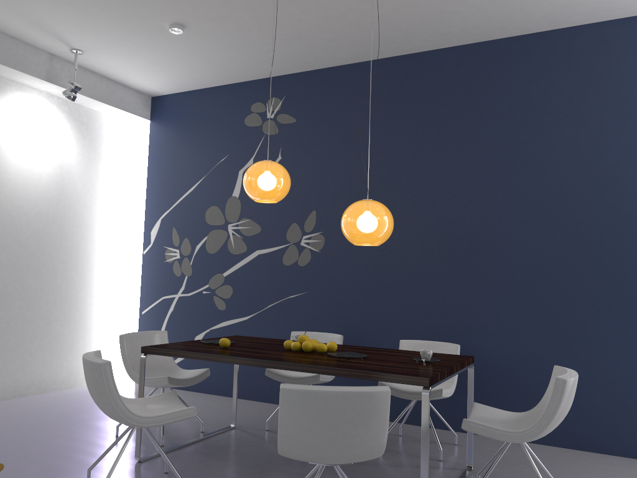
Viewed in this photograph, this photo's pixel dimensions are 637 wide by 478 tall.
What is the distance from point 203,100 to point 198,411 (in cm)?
349

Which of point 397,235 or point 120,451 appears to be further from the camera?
point 397,235

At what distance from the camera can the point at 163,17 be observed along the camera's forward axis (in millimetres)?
4752

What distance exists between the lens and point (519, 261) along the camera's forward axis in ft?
15.5

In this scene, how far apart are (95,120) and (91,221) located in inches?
46.8

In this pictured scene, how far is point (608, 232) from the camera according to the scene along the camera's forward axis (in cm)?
442

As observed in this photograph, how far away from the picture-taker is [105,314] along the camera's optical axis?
6.59 m

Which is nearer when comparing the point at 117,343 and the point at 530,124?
the point at 530,124

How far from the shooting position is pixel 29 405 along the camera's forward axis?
5.30m

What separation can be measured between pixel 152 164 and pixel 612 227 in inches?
199

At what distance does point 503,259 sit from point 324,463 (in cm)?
283

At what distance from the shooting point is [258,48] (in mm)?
5342

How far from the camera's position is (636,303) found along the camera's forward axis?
4.30 meters

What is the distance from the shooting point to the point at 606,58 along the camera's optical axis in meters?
4.54

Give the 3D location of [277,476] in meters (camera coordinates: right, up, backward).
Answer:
(-0.27, -1.54, -3.59)

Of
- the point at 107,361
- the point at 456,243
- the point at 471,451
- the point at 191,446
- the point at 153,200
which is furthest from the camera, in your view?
the point at 153,200

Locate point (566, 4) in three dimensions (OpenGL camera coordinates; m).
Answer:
(1.94, 1.84, -4.32)

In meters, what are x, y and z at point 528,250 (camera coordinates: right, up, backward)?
(1.79, -0.10, -4.69)

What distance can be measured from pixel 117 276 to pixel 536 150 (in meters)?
4.93

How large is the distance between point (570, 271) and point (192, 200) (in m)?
4.07

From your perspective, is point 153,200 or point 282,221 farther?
point 153,200

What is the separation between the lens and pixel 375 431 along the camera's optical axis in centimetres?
249

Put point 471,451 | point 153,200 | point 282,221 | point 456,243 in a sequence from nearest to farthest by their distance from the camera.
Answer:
point 471,451
point 456,243
point 282,221
point 153,200
